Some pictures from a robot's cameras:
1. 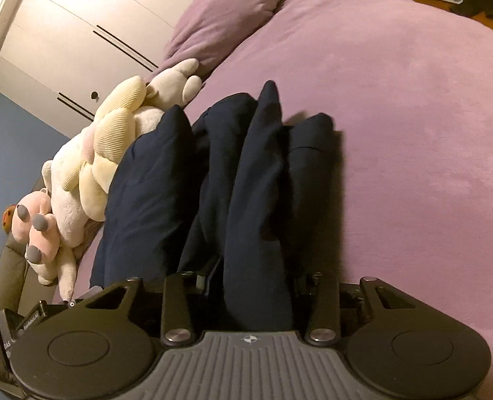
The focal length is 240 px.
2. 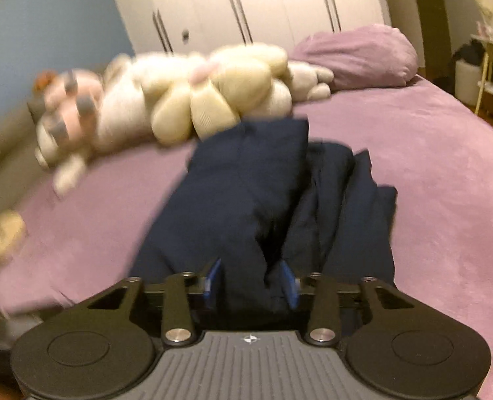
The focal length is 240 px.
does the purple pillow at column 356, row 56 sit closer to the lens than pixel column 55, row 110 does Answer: yes
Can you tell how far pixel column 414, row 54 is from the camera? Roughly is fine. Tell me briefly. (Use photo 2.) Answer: 0.69 meters.
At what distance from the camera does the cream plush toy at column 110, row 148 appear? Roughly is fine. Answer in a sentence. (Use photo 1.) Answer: The depth is 0.61 meters.
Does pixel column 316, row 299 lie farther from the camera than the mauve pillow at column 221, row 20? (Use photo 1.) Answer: no
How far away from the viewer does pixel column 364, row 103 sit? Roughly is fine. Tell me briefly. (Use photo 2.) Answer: 0.65 meters or so.
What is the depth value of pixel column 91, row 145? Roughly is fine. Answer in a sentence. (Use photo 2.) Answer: The depth is 0.98 meters.
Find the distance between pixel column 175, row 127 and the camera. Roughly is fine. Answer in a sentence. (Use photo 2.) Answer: It's about 0.74 meters away.
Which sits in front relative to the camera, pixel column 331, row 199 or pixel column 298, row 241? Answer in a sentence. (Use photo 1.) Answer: That would be pixel column 298, row 241.
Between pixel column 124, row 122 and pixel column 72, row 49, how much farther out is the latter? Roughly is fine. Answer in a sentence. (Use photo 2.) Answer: Pixel column 72, row 49 sits 0.67 meters further back.
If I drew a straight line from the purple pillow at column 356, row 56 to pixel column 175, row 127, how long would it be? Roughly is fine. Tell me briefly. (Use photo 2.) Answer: Just about 0.69 meters.
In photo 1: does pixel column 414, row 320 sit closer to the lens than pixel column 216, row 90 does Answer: yes
